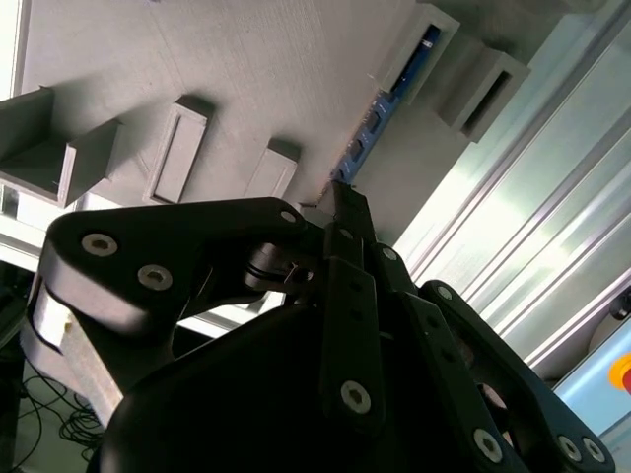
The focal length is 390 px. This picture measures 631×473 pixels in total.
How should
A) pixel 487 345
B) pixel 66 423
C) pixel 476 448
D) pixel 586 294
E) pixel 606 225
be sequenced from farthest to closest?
1. pixel 66 423
2. pixel 586 294
3. pixel 606 225
4. pixel 487 345
5. pixel 476 448

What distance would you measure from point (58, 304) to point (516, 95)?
0.205 meters

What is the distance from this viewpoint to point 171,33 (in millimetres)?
170

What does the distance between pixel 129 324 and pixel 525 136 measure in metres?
0.204

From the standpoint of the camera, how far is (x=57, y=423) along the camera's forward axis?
1.532 meters

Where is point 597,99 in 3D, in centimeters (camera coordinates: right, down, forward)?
(13.9, -6.7, 19.0)

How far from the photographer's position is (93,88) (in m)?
0.184

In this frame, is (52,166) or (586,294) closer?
(52,166)

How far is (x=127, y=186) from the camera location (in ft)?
0.694

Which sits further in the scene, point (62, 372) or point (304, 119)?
point (304, 119)

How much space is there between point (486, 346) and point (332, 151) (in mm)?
125

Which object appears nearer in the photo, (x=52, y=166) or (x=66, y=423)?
(x=52, y=166)

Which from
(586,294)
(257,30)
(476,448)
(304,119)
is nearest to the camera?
(476,448)

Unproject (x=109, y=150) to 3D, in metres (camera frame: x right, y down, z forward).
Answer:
(-0.104, -0.043, 0.196)

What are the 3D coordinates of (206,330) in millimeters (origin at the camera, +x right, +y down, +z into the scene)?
(-76, 68, 273)

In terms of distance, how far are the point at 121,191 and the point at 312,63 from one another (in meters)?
0.123

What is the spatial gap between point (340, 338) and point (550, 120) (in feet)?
0.602

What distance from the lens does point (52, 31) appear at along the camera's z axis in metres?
0.171

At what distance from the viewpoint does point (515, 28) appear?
0.167 metres

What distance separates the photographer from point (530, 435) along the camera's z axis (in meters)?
0.083

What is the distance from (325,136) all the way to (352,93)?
24 mm

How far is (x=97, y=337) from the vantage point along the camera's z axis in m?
0.070

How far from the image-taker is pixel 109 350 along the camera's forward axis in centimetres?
6.8
